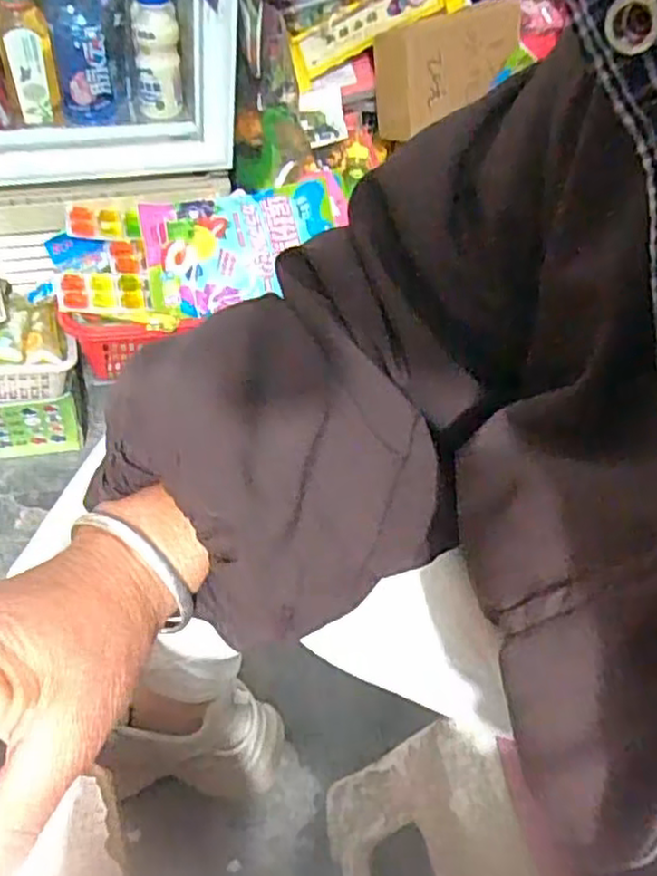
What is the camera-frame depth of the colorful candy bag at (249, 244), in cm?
90.5
